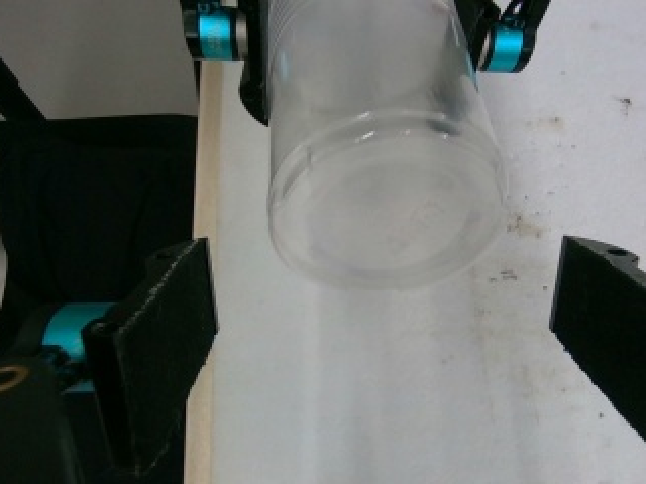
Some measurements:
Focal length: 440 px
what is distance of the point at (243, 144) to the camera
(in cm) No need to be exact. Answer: 27cm
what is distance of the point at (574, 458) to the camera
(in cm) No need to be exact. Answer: 21cm
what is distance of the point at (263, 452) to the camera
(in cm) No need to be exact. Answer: 22cm
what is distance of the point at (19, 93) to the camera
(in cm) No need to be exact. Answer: 50cm
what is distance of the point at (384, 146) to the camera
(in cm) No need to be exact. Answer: 9cm
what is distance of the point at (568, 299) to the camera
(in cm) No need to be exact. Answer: 9cm
